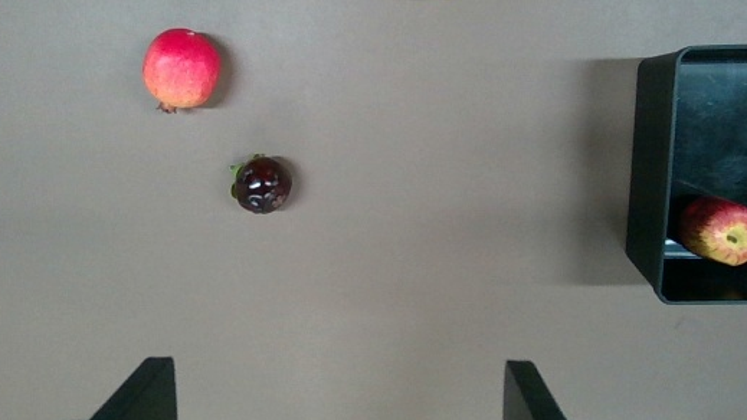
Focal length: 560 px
left or right from the jaws to the dark berry	left
the dark berry along-axis distance ahead of gripper (metres)	0.417
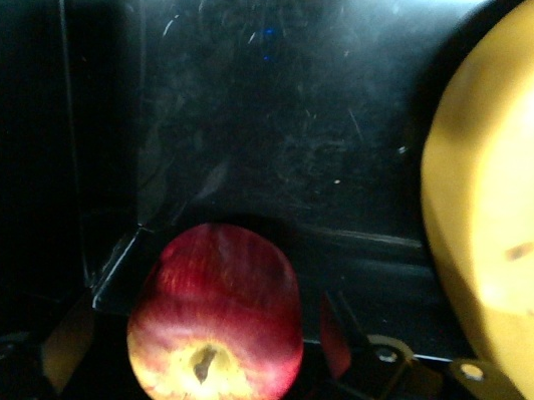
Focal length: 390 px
left or right from the jaws to the banana	right
